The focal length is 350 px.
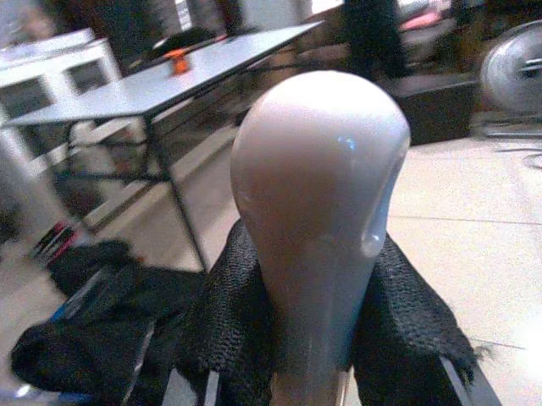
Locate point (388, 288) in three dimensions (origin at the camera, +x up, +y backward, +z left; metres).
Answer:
(-0.016, -0.065, -0.022)

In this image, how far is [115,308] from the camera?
821 millimetres

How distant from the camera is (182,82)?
111.6cm

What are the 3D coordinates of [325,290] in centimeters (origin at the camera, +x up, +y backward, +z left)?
(-1.5, -5.8, -0.9)

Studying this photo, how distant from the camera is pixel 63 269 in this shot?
100.8cm

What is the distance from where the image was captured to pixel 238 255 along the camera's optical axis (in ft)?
0.22

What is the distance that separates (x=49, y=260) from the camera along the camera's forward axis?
1.02 meters

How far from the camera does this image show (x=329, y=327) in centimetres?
6.3

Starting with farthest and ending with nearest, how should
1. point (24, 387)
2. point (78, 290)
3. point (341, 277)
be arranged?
point (78, 290) > point (24, 387) > point (341, 277)

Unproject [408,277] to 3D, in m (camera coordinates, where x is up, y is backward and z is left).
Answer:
(-0.014, -0.066, -0.026)

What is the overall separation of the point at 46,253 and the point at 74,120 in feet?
1.31

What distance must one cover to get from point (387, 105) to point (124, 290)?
97.4 cm

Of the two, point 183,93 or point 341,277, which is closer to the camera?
point 341,277

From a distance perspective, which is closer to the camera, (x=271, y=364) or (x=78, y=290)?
(x=271, y=364)

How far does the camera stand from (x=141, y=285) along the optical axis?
924 millimetres

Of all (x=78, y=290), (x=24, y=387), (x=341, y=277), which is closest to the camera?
(x=341, y=277)

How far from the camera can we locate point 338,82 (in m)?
0.06

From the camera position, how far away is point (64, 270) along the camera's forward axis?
1.01 m

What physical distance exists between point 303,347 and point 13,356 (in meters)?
0.89

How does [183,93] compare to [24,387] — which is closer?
[24,387]

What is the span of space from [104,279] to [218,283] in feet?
3.38
